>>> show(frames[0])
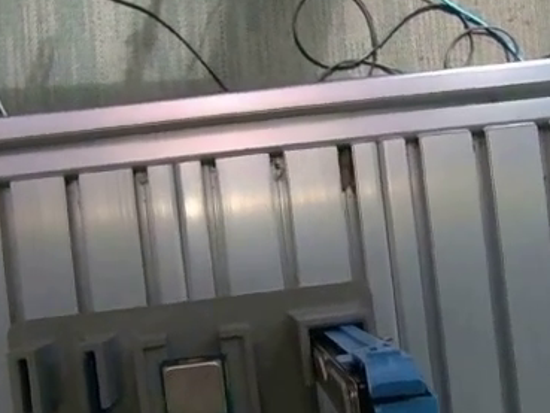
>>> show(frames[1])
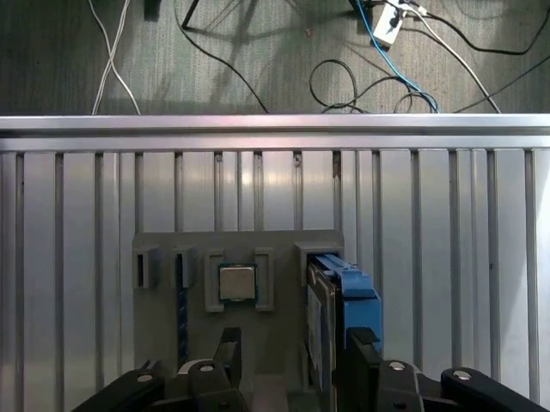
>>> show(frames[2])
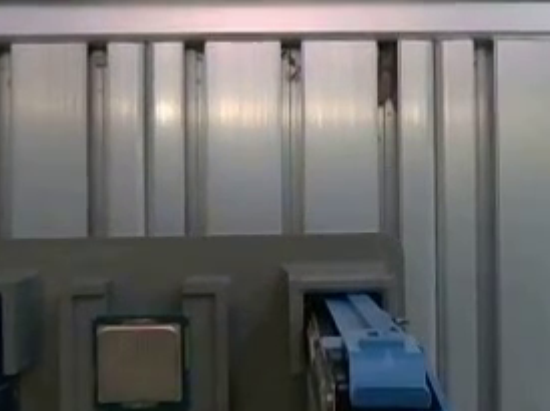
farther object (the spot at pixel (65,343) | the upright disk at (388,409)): the spot at pixel (65,343)
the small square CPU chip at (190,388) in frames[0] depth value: 0.31 m
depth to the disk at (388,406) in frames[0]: 0.18 m
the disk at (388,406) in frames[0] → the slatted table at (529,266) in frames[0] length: 0.21 m
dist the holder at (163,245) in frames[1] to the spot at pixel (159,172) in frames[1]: 0.07 m
